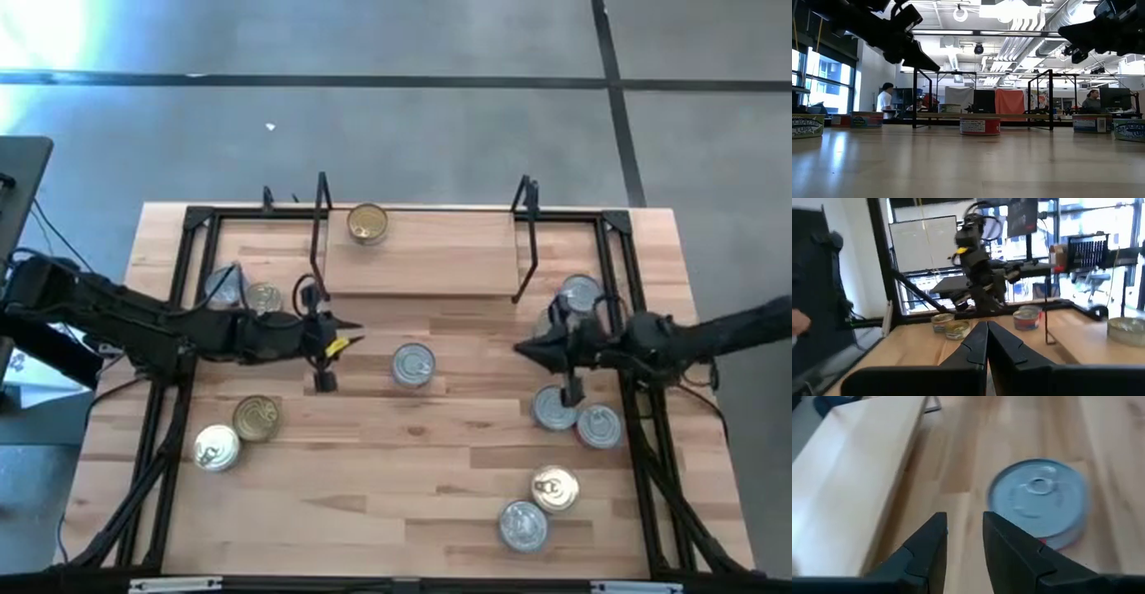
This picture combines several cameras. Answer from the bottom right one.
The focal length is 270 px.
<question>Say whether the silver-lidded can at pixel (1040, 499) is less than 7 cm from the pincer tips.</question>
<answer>Nope</answer>
